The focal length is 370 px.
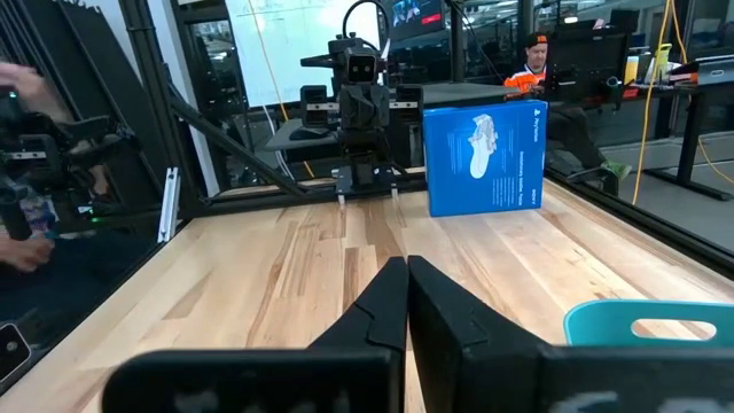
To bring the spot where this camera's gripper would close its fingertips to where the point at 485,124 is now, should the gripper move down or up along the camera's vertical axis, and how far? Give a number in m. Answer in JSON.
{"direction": "up", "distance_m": 0.143}

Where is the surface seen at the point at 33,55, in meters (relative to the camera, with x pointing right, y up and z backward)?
(-2.036, 0.900, -2.201)

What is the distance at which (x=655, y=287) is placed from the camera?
38.4 cm

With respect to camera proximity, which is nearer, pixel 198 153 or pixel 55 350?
pixel 55 350

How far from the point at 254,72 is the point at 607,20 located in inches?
96.81

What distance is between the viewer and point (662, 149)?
11.133 ft

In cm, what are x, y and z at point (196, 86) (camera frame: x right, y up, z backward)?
(-165.4, 111.7, -344.7)

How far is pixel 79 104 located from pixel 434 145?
2.79 m

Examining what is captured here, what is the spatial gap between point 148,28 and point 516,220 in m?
0.70

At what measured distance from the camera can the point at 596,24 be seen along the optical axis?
6.757ft

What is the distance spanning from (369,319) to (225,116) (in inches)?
150.81

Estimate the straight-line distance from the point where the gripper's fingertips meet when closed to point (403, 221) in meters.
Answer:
0.51

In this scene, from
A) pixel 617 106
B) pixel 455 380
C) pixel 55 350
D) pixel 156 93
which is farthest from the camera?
pixel 617 106

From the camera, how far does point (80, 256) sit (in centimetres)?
66.9

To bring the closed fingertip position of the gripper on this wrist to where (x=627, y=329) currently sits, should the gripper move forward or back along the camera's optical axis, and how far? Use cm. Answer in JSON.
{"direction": "forward", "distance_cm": 14.4}

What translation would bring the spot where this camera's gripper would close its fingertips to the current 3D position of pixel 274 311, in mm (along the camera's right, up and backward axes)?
(-123, -101, -311)

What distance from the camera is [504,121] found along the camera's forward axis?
22.13 inches

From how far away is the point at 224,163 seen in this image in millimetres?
3530

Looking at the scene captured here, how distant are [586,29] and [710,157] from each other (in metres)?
1.99

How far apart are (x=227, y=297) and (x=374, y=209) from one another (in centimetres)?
31.1

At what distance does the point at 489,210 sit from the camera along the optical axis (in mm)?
613

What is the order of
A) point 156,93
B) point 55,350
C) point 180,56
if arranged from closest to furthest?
point 55,350 < point 156,93 < point 180,56

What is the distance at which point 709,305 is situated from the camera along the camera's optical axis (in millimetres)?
235

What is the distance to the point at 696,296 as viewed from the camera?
363 mm

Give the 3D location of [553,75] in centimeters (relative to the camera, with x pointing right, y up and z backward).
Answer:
(102.0, 74.2, -208.9)

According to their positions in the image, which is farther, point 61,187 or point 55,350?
point 61,187

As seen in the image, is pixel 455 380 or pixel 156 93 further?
pixel 156 93
